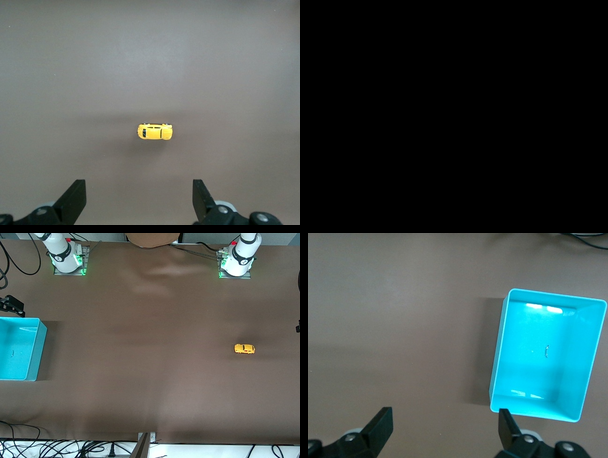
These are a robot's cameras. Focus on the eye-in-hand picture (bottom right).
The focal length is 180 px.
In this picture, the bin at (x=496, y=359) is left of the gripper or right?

right

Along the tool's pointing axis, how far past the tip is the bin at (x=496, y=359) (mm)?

341 millimeters

